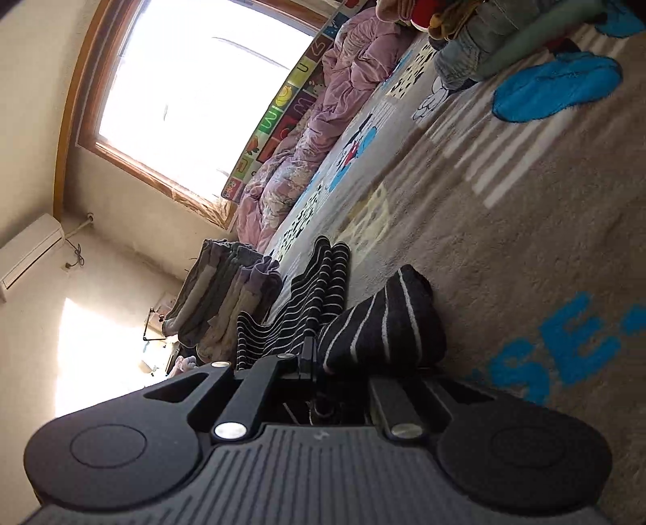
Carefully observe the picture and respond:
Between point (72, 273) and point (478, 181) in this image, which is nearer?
point (478, 181)

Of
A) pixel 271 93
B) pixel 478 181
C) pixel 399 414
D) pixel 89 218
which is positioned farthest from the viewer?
pixel 89 218

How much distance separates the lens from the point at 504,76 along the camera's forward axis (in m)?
0.19

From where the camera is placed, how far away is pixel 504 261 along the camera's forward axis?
0.397ft

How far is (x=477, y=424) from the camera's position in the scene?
0.176ft

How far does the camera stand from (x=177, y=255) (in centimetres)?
229.8

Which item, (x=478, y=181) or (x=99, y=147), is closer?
(x=478, y=181)

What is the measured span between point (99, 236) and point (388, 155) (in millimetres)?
2771

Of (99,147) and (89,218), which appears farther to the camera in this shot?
(89,218)

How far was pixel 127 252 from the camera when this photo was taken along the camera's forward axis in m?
2.31

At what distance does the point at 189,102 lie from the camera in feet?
5.34

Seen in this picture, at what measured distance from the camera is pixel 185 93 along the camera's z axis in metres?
1.59

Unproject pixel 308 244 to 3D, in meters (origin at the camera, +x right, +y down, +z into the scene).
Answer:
(-0.019, -0.053, 0.547)

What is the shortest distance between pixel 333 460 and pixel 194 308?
614mm

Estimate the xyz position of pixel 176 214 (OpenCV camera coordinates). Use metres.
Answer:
(-1.077, -0.445, 2.075)

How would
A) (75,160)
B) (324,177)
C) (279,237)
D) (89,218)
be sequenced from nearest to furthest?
(324,177)
(279,237)
(75,160)
(89,218)

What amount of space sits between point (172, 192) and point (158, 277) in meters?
0.79

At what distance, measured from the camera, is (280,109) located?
155.5 centimetres

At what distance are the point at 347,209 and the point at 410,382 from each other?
0.37m

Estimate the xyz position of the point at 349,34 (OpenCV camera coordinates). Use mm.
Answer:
(142, -1128, 1084)

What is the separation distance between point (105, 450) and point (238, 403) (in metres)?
0.04

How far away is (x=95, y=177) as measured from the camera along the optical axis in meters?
1.92

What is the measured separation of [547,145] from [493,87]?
12.9 cm
